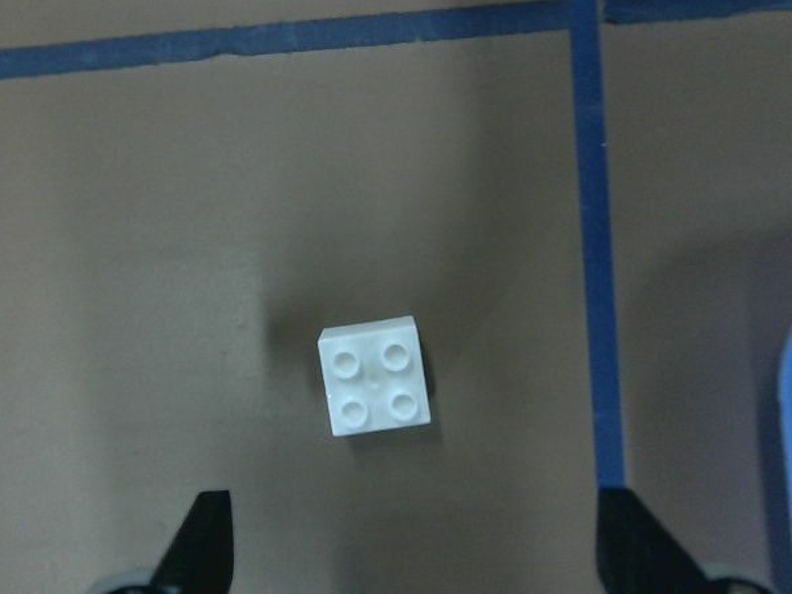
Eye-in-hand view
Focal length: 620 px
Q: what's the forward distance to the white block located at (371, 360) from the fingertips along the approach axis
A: Looks like 3.1 cm.
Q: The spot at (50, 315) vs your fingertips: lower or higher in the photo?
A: The spot at (50, 315) is higher in the photo.
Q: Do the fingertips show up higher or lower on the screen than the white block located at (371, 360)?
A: In the picture, the fingertips appear lower than the white block located at (371, 360).
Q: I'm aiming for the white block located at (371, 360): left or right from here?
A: Going by the photo, left.
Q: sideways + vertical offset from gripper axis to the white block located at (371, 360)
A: It's 1.2 cm left and 2.9 cm up.
